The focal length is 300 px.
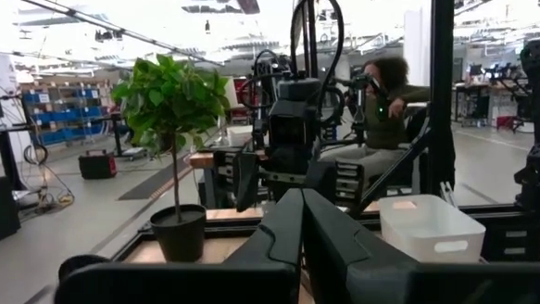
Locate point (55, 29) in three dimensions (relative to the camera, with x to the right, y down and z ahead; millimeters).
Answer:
(-3339, -1907, 4698)

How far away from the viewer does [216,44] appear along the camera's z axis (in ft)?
16.413

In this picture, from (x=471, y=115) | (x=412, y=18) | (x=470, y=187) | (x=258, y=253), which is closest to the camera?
(x=258, y=253)

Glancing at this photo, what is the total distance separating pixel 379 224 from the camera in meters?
0.713

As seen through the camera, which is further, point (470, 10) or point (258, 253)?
point (470, 10)

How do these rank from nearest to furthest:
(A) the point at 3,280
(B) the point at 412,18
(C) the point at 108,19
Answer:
1. (A) the point at 3,280
2. (B) the point at 412,18
3. (C) the point at 108,19

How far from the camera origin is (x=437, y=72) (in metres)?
0.630

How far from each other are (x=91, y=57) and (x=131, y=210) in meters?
3.234

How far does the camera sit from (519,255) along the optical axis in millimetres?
676

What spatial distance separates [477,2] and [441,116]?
5296 mm

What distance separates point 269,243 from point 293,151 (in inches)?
12.41

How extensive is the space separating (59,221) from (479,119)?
6266 millimetres

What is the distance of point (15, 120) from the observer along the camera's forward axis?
373.6 centimetres

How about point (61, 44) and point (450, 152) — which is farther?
point (61, 44)

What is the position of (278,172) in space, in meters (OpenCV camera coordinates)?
(0.011, 0.026, 0.379)

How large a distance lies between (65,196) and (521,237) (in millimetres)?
4277

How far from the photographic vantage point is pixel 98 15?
15.234ft

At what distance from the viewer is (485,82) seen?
4.949m

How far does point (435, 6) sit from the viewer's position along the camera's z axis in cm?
59.9

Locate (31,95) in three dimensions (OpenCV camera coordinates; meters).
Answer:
(-3.596, -0.846, 4.579)

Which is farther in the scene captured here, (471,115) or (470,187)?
(471,115)

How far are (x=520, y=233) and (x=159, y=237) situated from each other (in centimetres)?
80.6

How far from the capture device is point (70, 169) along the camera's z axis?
481.0 centimetres
